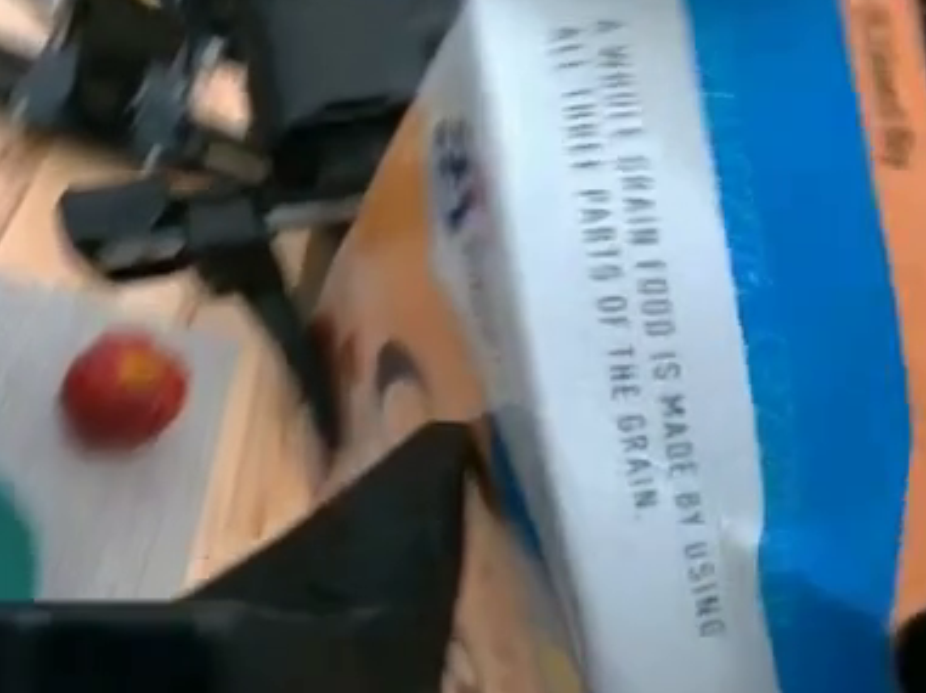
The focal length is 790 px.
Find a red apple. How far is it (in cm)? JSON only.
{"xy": [127, 378], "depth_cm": 49.1}
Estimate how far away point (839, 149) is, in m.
0.077
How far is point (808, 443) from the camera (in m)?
0.075
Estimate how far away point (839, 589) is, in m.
0.069
